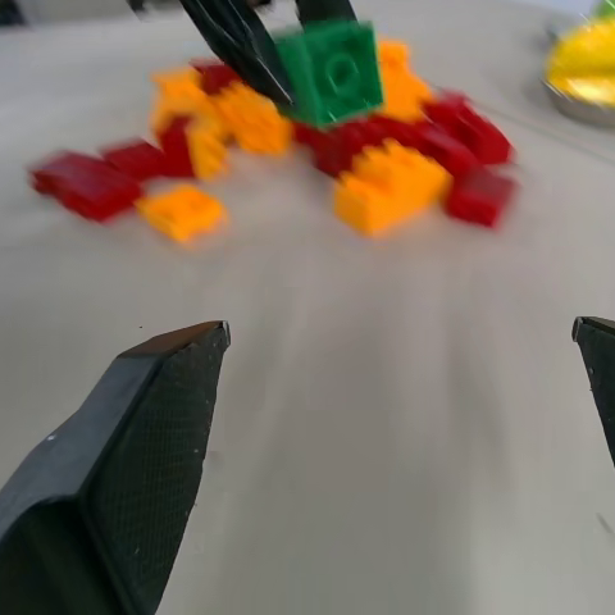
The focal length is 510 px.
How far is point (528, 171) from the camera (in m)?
0.34
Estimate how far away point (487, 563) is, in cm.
14.4
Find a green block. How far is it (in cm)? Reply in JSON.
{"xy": [329, 58], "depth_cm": 19.5}
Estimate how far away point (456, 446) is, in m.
0.17
